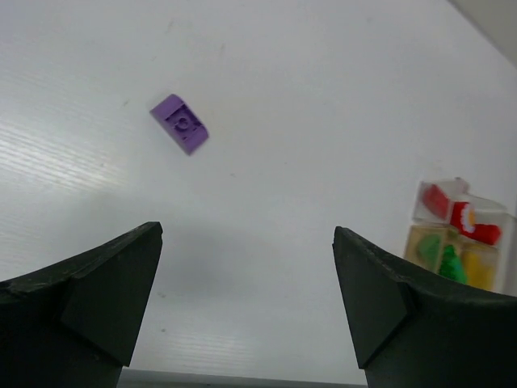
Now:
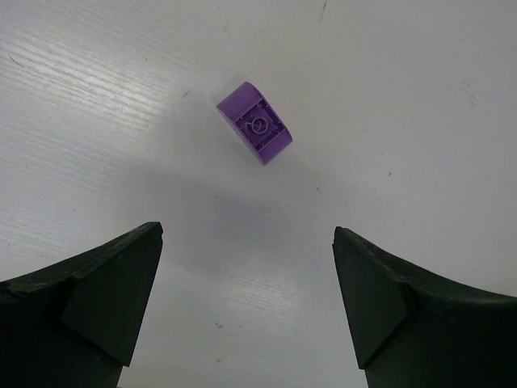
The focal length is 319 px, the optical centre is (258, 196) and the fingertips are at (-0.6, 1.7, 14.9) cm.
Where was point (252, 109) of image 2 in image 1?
[177, 111]
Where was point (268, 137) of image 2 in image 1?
[191, 131]
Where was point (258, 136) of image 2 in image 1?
[183, 130]
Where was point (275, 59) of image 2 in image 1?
[191, 80]
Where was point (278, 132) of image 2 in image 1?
[198, 127]
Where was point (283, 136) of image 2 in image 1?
[202, 130]
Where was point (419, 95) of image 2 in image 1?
[295, 107]
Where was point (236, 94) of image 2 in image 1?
[164, 103]
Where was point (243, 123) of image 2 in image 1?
[171, 122]
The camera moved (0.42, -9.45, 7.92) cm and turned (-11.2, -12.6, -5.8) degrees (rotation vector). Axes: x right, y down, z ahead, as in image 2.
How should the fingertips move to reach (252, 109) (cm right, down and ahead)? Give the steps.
Match in image 1: (177, 111)
Lens distortion: small
Without the rotation = (177, 111) rotated by (11.2, 12.6, 5.8) degrees = (258, 38)
Parallax in y = 38 − 109 = -71 px
Pixels from centre = 38 − 196 = -158 px
Depth = (focal length × move down − pixels from centre × move ahead) / parallax = (319 × (-9.45) − (-158) × 7.92) / (-71) = (-3014.55 − (-1251.36)) / (-71) = -1763.19 / (-71) = 24.8 cm
Right of the camera = (x − centre x) × depth / focal length = (252 − 258) × 24.8 / 319 = -0.5 cm
Down from the camera = (y − centre y) × depth / focal length = (109 − 196) × 24.8 / 319 = -6.8 cm
Offset = (right, down, depth) − fingertips = (-0.5, -6.8, 24.8) − (-0.6, 1.7, 14.9) = (0.1, -8.5, 9.9) cm
Between the fingers? no
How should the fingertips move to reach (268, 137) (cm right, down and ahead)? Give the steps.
Match in image 1: (191, 131)
Lens distortion: small
Without the rotation = (191, 131) rotated by (11.2, 12.6, 5.8) degrees = (271, 61)
Parallax in y = 61 − 137 = -76 px
Pixels from centre = 61 − 196 = -135 px
Depth = (focal length × move down − pixels from centre × move ahead) / parallax = (319 × (-9.45) − (-135) × 7.92) / (-76) = (-3014.55 − (-1069.2)) / (-76) = -1945.35 / (-76) = 25.6 cm
Right of the camera = (x − centre x) × depth / focal length = (268 − 258) × 25.6 / 319 = 0.8 cm
Down from the camera = (y − centre y) × depth / focal length = (137 − 196) × 25.6 / 319 = -4.7 cm
Offset = (right, down, depth) − fingertips = (0.8, -4.7, 25.6) − (-0.6, 1.7, 14.9) = (1.4, -6.4, 10.7) cm
Between the fingers? no
